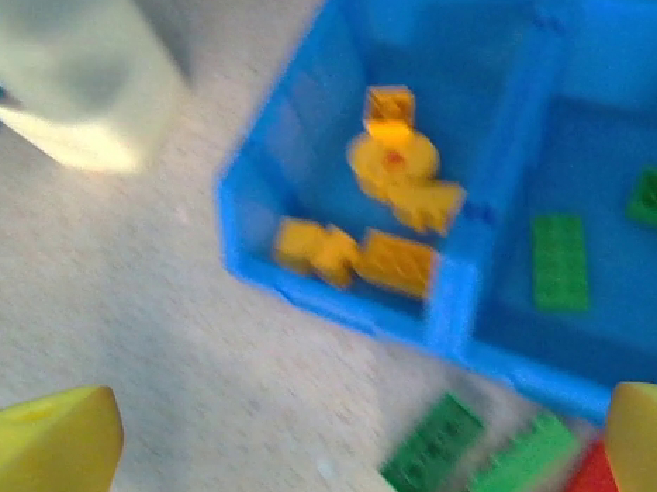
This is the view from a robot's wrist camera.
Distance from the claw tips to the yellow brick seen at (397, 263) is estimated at 28.4 cm.
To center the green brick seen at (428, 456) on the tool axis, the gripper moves 4.2 cm to the right and 20.0 cm down.
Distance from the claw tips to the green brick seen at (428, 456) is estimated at 25.8 cm.
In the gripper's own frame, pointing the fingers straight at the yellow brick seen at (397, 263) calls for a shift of 2.7 cm to the right and 12.7 cm down.
